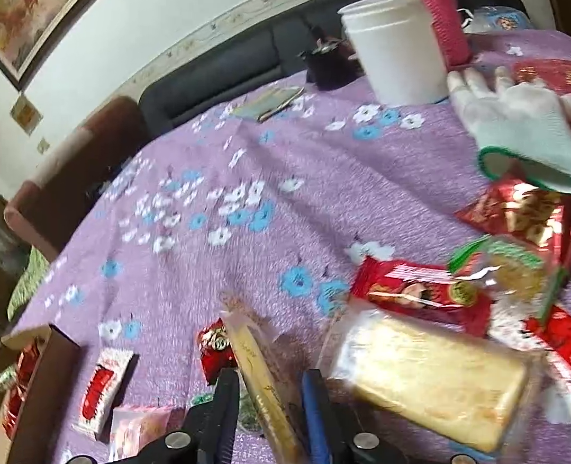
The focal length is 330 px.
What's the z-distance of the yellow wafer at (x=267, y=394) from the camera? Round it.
11 cm

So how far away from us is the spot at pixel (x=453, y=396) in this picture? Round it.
9 cm

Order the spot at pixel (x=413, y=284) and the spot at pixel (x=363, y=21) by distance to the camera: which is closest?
the spot at pixel (x=413, y=284)

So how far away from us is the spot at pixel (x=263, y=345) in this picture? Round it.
13 cm

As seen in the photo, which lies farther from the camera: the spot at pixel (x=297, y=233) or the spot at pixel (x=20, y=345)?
the spot at pixel (x=20, y=345)

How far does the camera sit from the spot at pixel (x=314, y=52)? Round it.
38 cm

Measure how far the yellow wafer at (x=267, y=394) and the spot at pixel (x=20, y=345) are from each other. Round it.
38 cm

